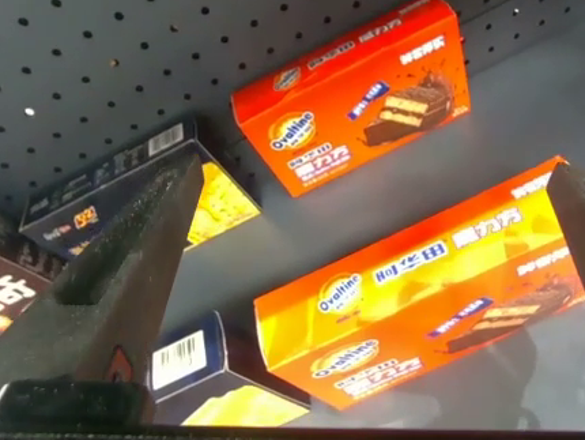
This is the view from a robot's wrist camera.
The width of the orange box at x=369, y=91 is 104 millimeters.
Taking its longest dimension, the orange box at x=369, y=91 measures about 172 millimeters.
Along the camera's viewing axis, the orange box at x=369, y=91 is 340 millimeters out.
